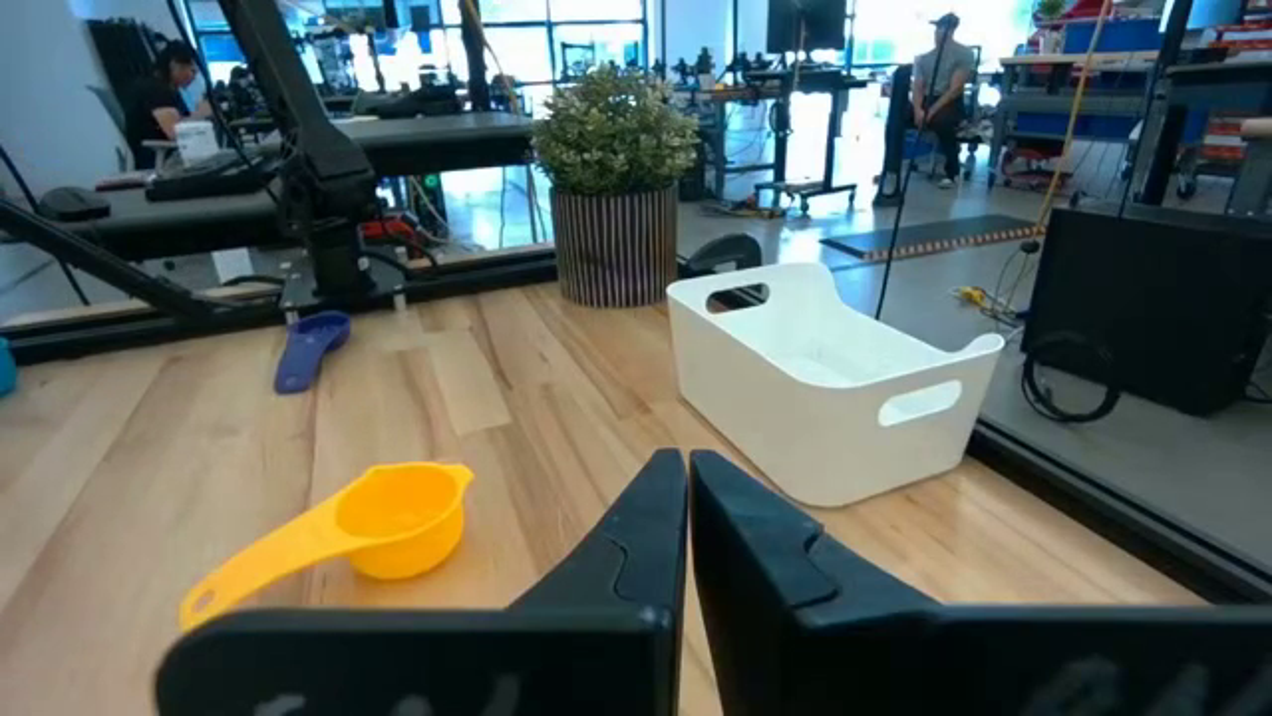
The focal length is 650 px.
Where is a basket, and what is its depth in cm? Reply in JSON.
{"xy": [837, 398], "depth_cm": 33.7}
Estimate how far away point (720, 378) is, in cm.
41.7
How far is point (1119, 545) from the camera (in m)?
0.33
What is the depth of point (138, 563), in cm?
34.3
